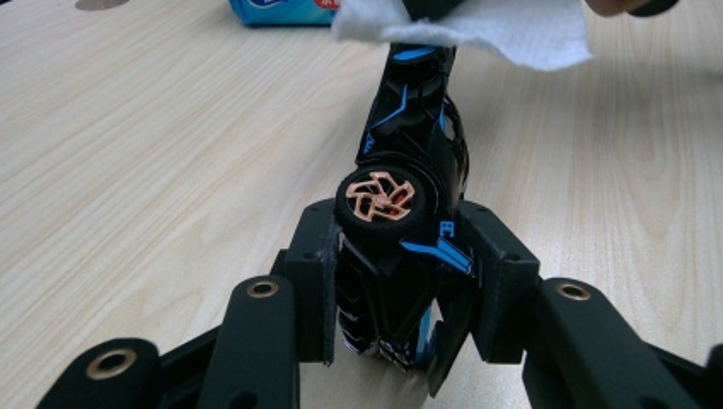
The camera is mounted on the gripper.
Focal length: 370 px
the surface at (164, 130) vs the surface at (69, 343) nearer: surface at (69, 343)
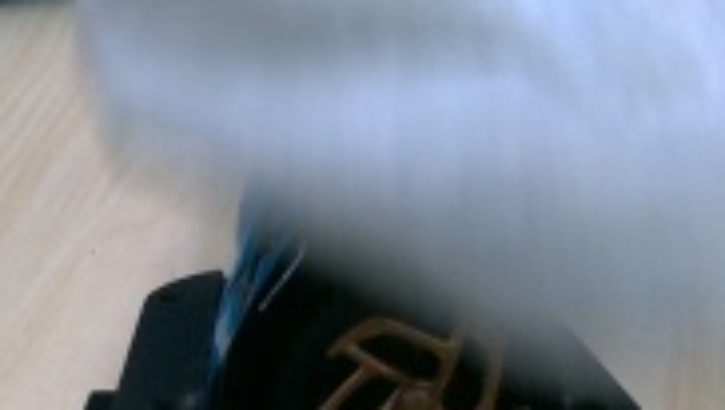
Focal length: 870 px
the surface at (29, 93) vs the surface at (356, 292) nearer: surface at (356, 292)
